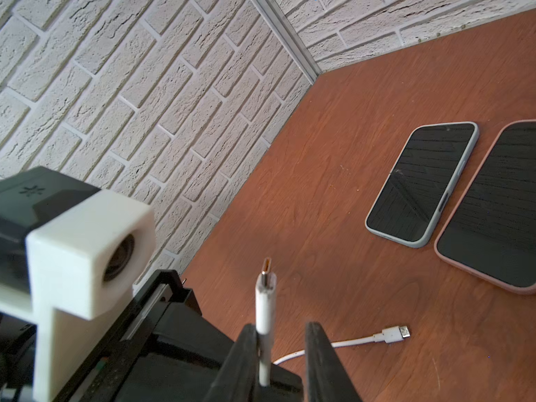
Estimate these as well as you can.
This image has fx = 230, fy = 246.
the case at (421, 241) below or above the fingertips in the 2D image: above
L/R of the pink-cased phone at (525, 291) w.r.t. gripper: right
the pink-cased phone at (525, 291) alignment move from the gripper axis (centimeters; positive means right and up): 17.9, -4.3
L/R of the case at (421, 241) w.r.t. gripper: right
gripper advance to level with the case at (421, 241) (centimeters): 13.8
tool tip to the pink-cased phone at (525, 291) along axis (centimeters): 6.7
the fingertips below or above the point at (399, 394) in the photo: above
